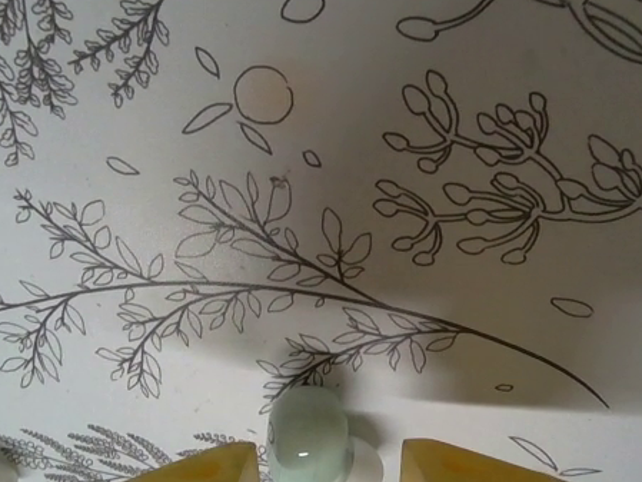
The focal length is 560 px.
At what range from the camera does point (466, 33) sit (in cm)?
7.4

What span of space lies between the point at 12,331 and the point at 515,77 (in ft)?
0.350

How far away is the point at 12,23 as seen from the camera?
85 millimetres

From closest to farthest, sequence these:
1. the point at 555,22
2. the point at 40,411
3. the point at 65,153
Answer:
the point at 555,22, the point at 65,153, the point at 40,411

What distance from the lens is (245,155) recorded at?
0.087m

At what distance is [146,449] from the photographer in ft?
0.405

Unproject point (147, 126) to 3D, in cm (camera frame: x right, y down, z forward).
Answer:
(-2.7, -1.8, 8.8)

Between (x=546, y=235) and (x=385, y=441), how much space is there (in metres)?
0.052

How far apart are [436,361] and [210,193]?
49mm

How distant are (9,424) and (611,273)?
131 mm

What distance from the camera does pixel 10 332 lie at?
115 mm

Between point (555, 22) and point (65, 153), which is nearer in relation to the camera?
point (555, 22)

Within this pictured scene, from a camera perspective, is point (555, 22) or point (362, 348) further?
point (362, 348)

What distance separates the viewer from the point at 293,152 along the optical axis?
3.38 inches

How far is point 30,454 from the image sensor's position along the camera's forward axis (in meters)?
0.132

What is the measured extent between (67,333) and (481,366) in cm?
8.1

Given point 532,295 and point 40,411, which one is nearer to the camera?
point 532,295

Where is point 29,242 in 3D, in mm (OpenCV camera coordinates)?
(-54, 0, 103)

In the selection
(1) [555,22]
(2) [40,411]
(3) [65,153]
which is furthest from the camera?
(2) [40,411]

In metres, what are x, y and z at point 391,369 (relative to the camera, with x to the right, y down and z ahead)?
(0.013, 0.023, 0.101)

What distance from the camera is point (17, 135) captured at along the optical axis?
3.68 inches

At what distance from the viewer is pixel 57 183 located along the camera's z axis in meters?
0.096

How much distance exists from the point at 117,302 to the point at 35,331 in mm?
23
